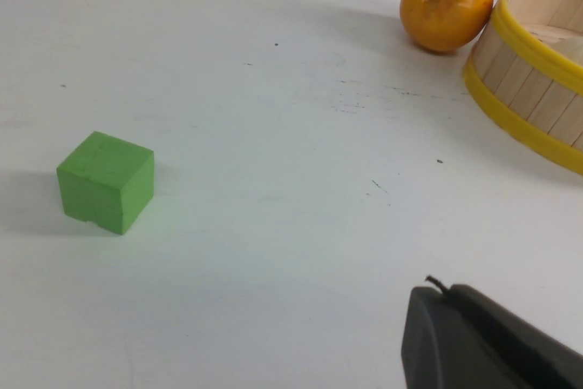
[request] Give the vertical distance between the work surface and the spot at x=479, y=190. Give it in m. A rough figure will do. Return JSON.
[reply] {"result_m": 0.00}
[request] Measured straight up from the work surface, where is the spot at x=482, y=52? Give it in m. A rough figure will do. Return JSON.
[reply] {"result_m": 0.03}
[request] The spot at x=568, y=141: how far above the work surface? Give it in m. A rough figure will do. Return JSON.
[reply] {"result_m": 0.02}
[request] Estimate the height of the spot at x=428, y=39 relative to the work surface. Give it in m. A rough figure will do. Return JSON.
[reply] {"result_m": 0.02}
